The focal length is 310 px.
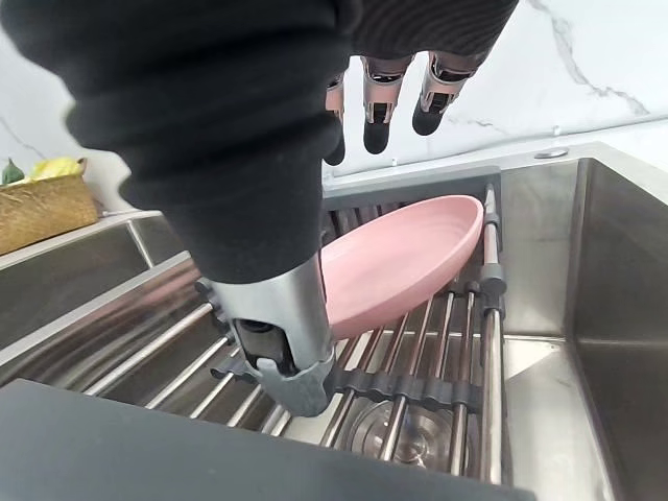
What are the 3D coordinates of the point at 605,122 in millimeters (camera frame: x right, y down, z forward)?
(296, -150, 329)

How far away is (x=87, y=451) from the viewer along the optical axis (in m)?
0.073

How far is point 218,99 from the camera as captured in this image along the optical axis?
0.041 m

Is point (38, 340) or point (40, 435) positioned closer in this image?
point (40, 435)

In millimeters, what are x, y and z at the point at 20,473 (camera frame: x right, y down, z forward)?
(-70, 48, 70)

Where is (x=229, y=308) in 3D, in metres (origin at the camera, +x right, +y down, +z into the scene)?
(-0.022, 0.010, 0.072)

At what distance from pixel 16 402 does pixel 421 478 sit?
4.78 inches

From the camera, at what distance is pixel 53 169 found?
587 millimetres

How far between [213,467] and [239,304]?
3.2 centimetres

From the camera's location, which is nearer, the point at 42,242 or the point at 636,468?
the point at 636,468

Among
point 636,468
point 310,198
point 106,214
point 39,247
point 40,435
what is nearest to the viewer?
point 310,198

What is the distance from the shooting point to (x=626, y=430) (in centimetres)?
15.3

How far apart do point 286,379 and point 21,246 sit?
0.711 metres

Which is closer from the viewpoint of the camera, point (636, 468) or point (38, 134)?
point (636, 468)

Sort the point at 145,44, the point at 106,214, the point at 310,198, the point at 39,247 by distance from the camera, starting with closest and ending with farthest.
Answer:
the point at 145,44 → the point at 310,198 → the point at 39,247 → the point at 106,214

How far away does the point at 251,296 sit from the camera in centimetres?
6.7

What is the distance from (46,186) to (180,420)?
0.702 meters

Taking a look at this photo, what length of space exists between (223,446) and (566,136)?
0.443m

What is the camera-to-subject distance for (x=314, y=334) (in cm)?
8.1

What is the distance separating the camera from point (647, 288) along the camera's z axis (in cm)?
14.4

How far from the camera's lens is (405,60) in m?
0.131

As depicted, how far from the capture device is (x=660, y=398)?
0.126 meters

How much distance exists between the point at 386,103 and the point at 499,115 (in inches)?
10.41
